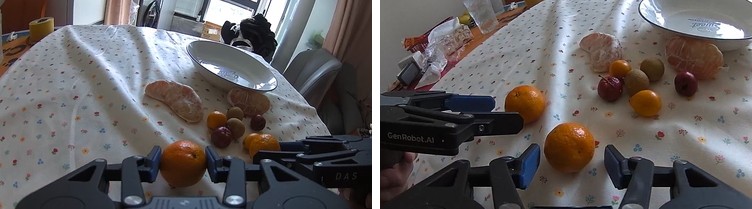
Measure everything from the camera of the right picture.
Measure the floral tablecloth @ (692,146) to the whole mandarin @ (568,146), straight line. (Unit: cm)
10.0 cm
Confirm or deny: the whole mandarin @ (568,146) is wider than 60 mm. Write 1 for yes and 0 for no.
0
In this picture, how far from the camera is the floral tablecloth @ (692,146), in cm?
14.6 cm
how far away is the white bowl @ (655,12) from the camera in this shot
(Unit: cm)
30.2 cm
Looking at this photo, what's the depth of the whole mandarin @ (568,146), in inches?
6.0 in
